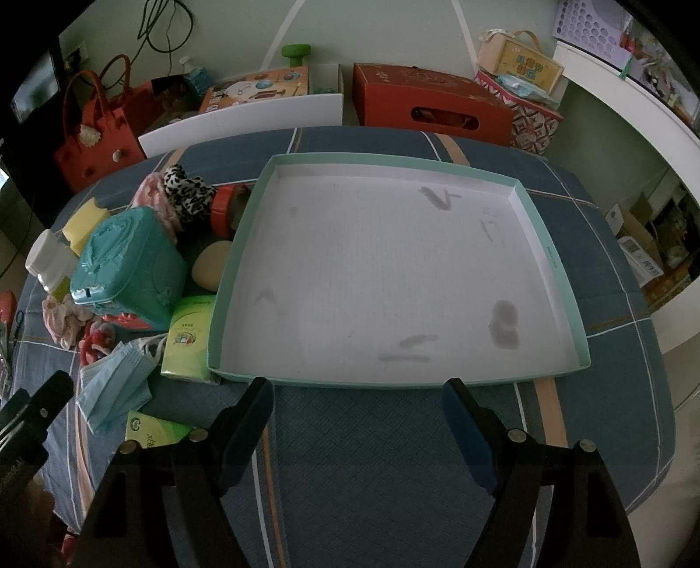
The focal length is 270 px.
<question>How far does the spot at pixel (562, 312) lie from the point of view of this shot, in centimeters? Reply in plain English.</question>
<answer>The depth of the spot at pixel (562, 312) is 19.0 cm.</answer>
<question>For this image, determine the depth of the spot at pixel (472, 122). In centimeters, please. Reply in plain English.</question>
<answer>Seen from the camera, the spot at pixel (472, 122) lies at a depth of 40.3 cm.</answer>
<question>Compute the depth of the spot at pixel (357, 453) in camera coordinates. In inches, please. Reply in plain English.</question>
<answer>From where the picture was taken, the spot at pixel (357, 453) is about 6.0 in away.</answer>
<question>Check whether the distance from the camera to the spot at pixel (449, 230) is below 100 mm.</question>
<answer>No</answer>
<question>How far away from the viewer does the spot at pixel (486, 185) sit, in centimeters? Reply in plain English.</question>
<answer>From where the picture was taken, the spot at pixel (486, 185) is about 26.0 cm away.</answer>
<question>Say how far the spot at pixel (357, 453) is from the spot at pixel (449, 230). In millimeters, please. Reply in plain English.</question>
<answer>Straight-line distance, the spot at pixel (357, 453) to the spot at pixel (449, 230): 205 mm.</answer>
